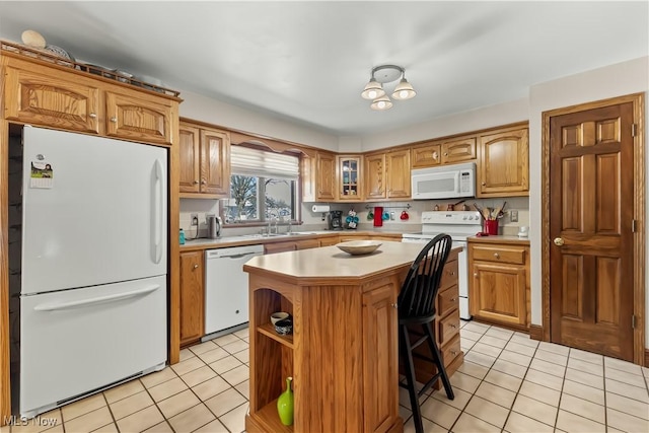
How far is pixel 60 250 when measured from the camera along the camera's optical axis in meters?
1.81

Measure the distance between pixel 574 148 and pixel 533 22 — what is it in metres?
1.27

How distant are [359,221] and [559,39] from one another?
11.2 ft

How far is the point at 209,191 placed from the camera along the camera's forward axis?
10.3ft

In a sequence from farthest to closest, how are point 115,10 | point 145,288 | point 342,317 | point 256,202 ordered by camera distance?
point 256,202 > point 145,288 > point 115,10 > point 342,317

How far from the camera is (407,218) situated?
4457mm

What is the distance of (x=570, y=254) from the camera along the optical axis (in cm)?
264

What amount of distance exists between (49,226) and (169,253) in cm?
75

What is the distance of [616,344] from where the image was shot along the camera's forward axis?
2441 millimetres

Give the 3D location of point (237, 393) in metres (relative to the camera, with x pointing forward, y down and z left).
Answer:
(2.01, 1.19, 0.58)

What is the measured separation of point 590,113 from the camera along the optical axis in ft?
8.27

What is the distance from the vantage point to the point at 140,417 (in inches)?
70.1

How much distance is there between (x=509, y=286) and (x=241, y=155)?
10.9 feet

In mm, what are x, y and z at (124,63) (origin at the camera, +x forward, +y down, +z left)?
(2365, -1210, 1582)

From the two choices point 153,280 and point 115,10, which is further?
point 153,280

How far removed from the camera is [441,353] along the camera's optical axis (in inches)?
79.9

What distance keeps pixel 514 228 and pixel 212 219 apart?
11.4 feet

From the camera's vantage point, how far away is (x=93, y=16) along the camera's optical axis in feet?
5.94

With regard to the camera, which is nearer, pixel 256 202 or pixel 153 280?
pixel 153 280

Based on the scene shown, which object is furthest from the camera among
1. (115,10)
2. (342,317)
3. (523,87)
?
(523,87)

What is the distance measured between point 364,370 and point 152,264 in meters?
1.72

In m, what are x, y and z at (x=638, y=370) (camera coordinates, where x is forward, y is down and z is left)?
(2.25, 1.16, -2.36)

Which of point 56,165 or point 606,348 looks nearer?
point 56,165
